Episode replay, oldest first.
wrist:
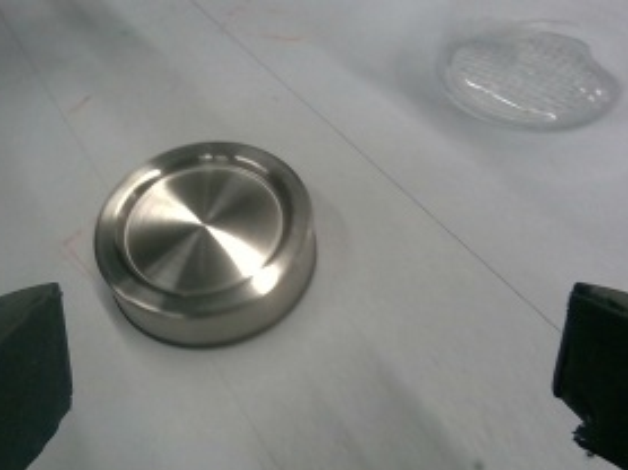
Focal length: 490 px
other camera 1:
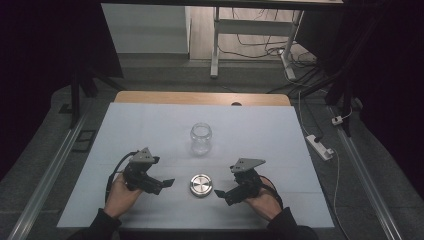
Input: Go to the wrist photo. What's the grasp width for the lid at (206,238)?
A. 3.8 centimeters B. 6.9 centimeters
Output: B
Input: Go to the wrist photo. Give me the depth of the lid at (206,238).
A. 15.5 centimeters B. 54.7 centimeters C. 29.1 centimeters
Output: A
